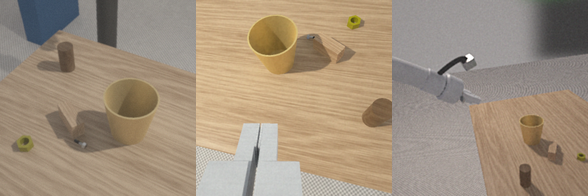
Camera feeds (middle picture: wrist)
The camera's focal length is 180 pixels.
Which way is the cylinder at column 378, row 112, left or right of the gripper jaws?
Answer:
right
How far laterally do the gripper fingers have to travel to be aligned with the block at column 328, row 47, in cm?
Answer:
10.5 cm to the right
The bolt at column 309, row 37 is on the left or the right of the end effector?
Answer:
right
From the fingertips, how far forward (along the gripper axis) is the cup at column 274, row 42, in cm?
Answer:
31.3 cm
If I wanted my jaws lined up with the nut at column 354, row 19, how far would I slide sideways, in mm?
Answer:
175 mm to the right
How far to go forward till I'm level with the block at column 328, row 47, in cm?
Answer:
27.8 cm
